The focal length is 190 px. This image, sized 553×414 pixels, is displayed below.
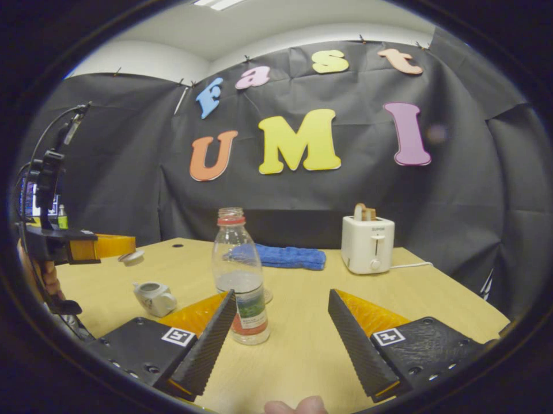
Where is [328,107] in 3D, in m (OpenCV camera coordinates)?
(0.228, -0.510, 0.699)

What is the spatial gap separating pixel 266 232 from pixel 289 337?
1.934 ft

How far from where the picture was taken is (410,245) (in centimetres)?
57.3

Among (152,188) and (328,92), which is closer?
(328,92)

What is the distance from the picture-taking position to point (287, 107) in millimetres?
788

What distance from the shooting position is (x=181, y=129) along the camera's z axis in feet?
3.789

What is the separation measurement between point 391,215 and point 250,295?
2.039ft

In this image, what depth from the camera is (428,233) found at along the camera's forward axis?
1.677ft

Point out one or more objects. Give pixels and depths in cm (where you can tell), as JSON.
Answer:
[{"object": "teapot lid", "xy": [133, 257]}, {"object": "table", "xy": [306, 345], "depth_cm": 20.2}, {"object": "water bottle", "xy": [239, 275]}]

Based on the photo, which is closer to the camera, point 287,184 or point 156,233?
point 287,184

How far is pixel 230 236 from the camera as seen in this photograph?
191mm

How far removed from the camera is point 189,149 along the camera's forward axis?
108.1 cm

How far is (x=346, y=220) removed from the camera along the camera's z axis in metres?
0.575

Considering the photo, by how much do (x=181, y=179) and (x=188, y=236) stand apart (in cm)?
39.5

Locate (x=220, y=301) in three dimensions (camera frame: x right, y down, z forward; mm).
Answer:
(-42, 79, 118)

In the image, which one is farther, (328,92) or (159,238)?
(159,238)

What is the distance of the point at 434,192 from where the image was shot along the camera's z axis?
0.489 m

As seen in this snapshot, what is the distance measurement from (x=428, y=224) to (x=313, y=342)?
615mm
